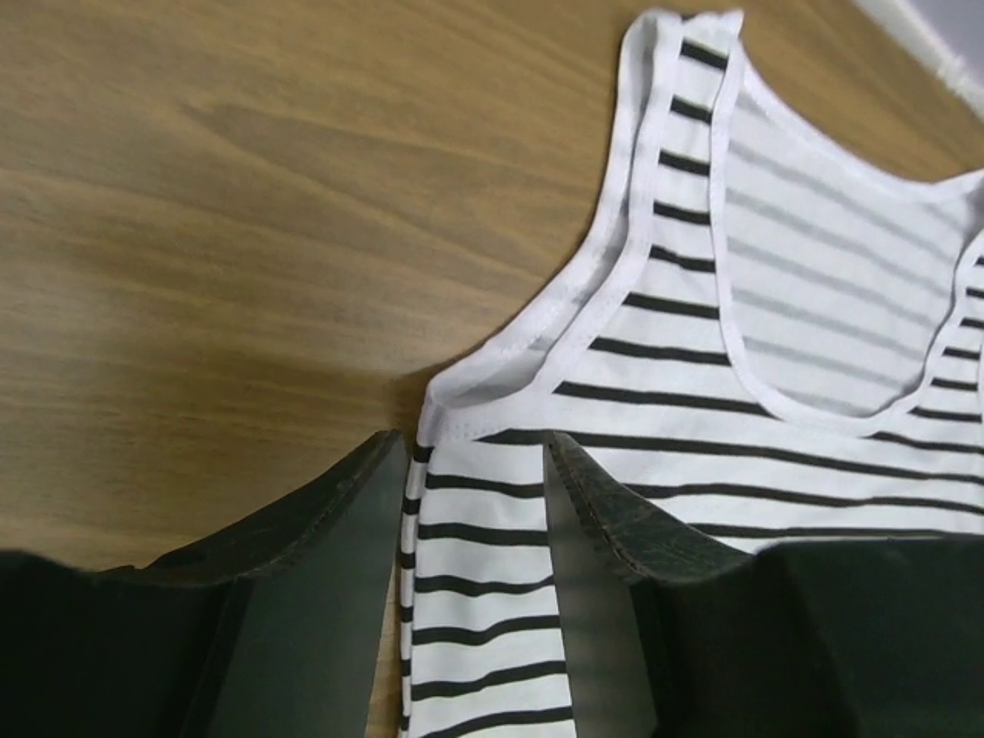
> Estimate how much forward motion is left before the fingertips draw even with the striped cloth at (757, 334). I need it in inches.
About 3.7 inches along the axis.
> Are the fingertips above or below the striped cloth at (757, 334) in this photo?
In the photo, the fingertips are below the striped cloth at (757, 334).
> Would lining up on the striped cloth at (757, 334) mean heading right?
Yes.
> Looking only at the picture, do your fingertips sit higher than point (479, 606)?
Yes.
